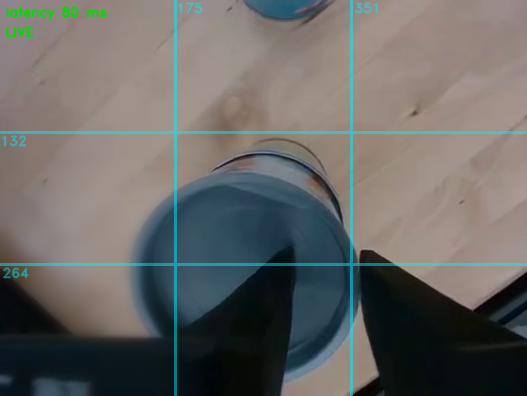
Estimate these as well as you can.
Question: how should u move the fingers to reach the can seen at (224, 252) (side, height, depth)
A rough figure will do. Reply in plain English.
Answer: The move that takes the tool tip to the can seen at (224, 252), in its own frame, is 3 centimetres to the left, 0 centimetres up and 0 centimetres forward.

